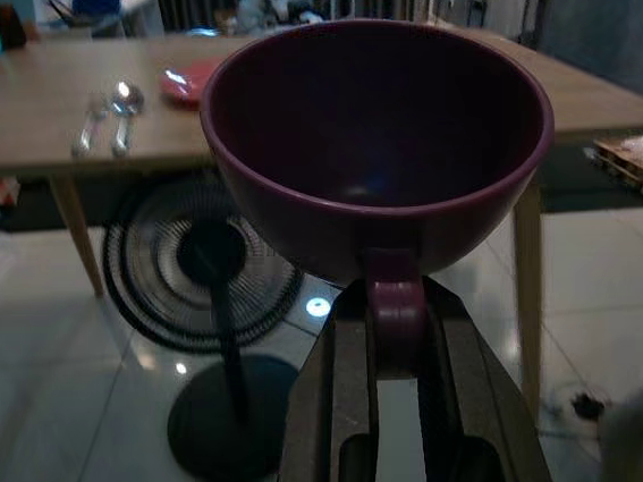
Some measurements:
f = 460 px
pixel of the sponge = No sponge visible
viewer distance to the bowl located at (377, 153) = 16.2 centimetres
